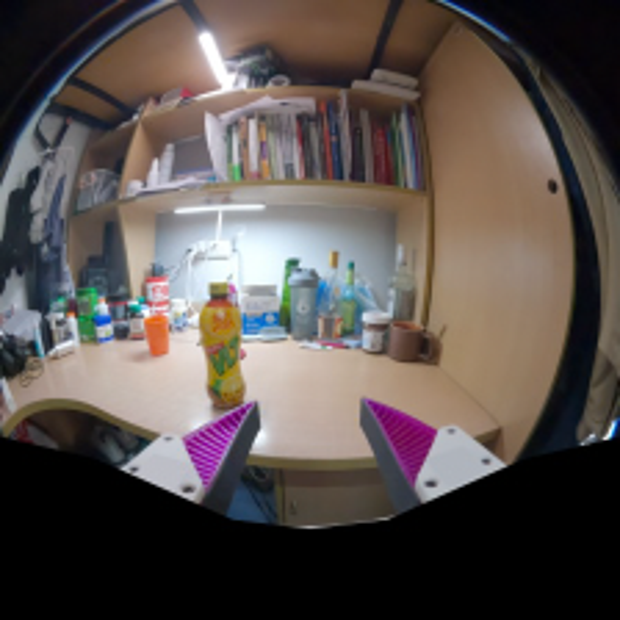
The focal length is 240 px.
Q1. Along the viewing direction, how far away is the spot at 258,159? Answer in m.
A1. It's roughly 0.602 meters from the lens.

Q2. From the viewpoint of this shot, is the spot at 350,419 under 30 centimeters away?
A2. no

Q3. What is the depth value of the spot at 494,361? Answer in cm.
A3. Roughly 35.3 centimeters from the viewpoint.

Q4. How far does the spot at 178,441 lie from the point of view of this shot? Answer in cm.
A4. About 8.5 centimeters from the camera.

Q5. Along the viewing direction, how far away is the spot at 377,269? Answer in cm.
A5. Somewhere near 98.0 centimeters.

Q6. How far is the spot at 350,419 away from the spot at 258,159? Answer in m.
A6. roughly 0.700 meters

